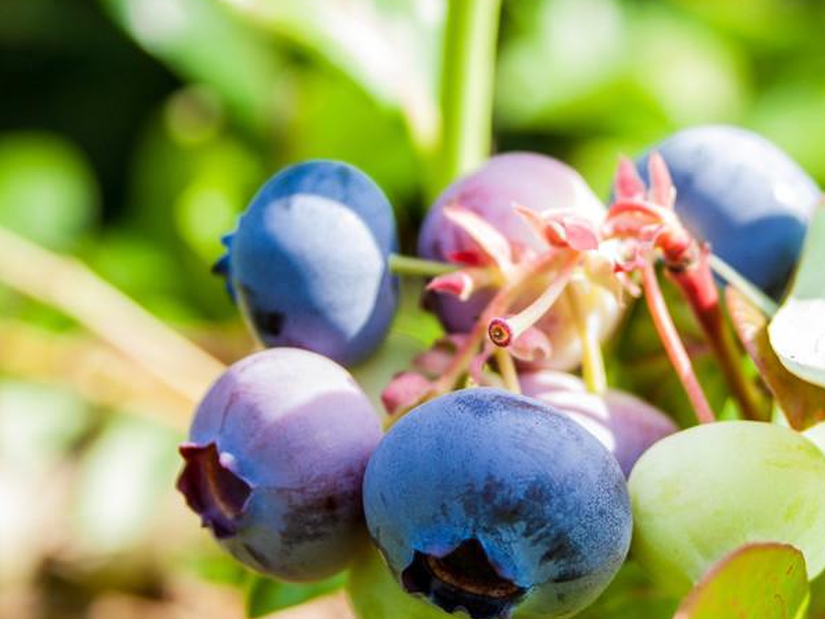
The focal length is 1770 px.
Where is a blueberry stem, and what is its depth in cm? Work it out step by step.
Pixel: (672, 342)
Endpoints: (642, 256), (707, 422)
Size in the image = √((707 − 642)² + (422 − 256)²) = 178 px
True size ≈ 1.1 cm
Distance from the camera = focal length × true size / size in the image = 1770 × 1.1 / 178 = 10.9 cm
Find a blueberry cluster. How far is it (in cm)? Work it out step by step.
Pixel: (490, 382)
Endpoints: (213, 529), (792, 165)
Size in the image = √((792 − 213)² + (529 − 165)²) = 684 px
True size ≈ 4.0 cm
Distance from the camera = focal length × true size / size in the image = 1770 × 4.0 / 684 = 10.4 cm
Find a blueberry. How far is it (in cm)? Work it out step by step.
Pixel: (497, 508)
Endpoints: (372, 460), (622, 560)
Size in the image = √((622 − 372)² + (560 − 460)²) = 269 px
True size ≈ 1.4 cm
Distance from the camera = focal length × true size / size in the image = 1770 × 1.4 / 269 = 9.2 cm
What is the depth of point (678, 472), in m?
0.10
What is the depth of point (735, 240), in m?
0.12
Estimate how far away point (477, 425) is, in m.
0.09
